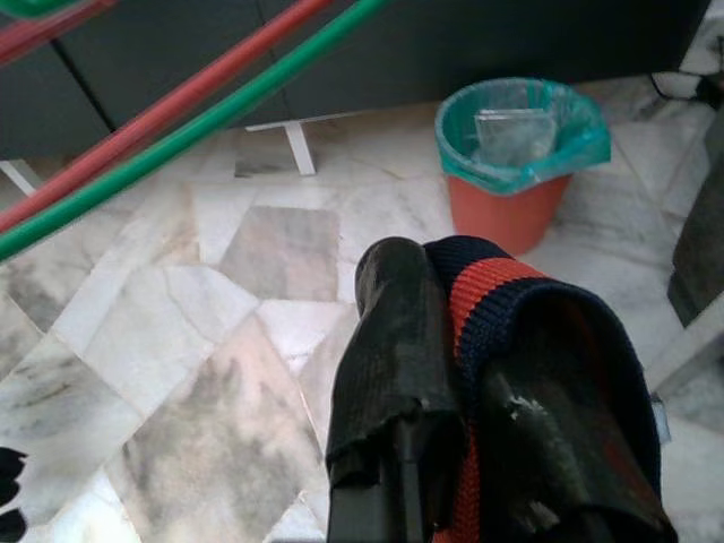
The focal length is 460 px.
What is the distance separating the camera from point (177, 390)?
86.0 cm

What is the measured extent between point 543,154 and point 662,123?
537 millimetres

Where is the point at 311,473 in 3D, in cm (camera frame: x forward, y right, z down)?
(74.3, -8.7, 34.2)

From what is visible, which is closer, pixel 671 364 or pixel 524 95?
pixel 671 364

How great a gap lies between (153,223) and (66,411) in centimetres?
47.3

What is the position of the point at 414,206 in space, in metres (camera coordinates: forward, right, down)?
(1.046, 0.114, -0.134)

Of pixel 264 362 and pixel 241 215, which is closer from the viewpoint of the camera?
pixel 264 362

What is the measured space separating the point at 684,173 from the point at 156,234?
4.011 feet

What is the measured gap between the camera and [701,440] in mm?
696

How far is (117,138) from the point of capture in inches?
6.26

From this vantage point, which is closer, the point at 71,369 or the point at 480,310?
the point at 480,310

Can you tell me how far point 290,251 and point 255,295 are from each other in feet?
0.42

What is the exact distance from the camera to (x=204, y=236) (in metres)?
1.08

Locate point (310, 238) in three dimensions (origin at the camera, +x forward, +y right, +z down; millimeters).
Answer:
(1032, -122, -60)

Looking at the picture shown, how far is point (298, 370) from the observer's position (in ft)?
2.79

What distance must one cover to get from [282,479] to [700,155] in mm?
1103

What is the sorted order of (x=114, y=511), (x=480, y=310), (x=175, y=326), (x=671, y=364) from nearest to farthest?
1. (x=480, y=310)
2. (x=671, y=364)
3. (x=114, y=511)
4. (x=175, y=326)

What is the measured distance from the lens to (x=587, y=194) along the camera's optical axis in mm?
999

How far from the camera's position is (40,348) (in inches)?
37.55

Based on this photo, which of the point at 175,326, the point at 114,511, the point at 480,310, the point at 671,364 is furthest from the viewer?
the point at 175,326

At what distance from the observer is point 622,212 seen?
37.62 inches

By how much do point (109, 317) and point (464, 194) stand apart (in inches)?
30.99

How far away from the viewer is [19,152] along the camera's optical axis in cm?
99.0
